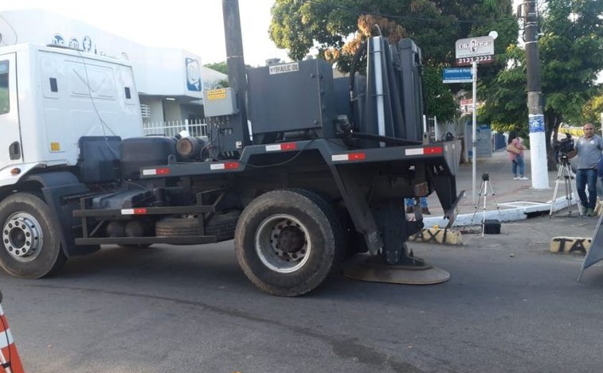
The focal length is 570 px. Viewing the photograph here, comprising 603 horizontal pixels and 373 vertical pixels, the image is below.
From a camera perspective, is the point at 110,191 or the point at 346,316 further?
the point at 110,191

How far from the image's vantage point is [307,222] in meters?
5.81

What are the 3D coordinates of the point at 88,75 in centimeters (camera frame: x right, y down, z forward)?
(-286, -149, 771)

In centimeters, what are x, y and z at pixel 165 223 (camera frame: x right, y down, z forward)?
(-158, 44, 668)

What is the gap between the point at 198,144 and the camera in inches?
272

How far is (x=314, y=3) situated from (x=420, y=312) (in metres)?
16.1

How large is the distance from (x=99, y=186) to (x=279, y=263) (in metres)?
2.92

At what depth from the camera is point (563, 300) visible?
565cm

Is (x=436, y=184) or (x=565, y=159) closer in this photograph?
(x=436, y=184)

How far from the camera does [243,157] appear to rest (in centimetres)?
603

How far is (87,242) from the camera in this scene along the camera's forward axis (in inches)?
272

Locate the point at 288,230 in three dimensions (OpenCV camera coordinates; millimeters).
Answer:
(-135, 464, 6057)

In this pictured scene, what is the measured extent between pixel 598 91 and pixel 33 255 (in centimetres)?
1760

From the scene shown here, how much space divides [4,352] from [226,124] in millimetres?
3450

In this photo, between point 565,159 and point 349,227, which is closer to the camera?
point 349,227

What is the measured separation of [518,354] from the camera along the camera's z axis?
4284mm

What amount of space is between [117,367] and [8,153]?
3947 millimetres

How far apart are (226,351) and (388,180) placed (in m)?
2.60

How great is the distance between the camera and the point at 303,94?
19.5 ft

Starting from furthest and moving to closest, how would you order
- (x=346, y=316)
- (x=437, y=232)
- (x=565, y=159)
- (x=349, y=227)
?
(x=565, y=159) > (x=437, y=232) > (x=349, y=227) > (x=346, y=316)

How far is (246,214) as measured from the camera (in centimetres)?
608

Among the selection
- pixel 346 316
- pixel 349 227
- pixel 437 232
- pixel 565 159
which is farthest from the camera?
pixel 565 159

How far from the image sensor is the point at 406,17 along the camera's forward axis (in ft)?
63.1
